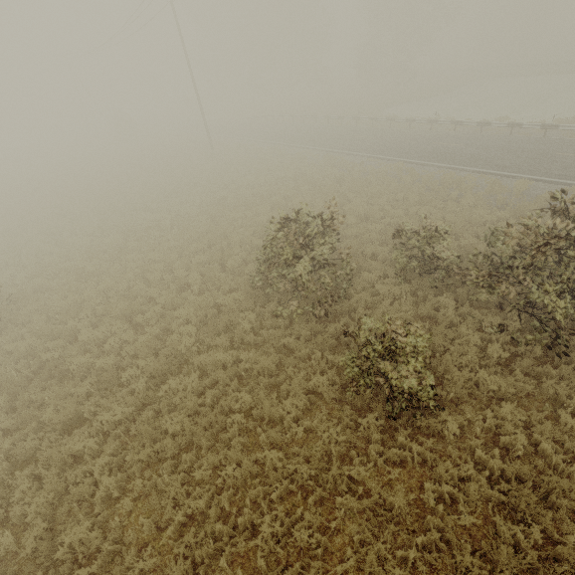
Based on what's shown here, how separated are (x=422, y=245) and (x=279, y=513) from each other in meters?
7.92

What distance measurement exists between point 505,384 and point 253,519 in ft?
19.9

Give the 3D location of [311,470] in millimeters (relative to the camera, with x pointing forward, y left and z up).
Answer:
(6066, -469, -3539)

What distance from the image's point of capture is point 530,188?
1565 centimetres

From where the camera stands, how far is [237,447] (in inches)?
274

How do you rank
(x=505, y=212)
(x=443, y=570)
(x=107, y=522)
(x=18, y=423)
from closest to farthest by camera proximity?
(x=443, y=570)
(x=107, y=522)
(x=18, y=423)
(x=505, y=212)

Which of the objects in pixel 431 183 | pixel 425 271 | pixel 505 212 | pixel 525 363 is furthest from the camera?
pixel 431 183

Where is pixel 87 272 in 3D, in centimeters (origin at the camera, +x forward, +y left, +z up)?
(1491, 945, 71)

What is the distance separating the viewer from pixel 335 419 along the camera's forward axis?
23.2 ft

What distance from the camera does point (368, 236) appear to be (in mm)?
13576

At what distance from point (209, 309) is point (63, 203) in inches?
816

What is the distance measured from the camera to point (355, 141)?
87.3ft

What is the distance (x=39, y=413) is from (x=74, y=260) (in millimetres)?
9992

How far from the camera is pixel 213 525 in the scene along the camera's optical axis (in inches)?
226

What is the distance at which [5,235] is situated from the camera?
2079 centimetres

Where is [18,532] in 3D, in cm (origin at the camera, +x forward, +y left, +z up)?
(642, 561, -512)

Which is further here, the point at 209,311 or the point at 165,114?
the point at 165,114

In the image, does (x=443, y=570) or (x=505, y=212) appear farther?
(x=505, y=212)

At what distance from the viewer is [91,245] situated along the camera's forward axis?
17980 millimetres

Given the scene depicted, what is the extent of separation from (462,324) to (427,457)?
4.04m

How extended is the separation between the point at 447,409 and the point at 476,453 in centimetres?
91

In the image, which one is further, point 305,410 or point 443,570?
point 305,410
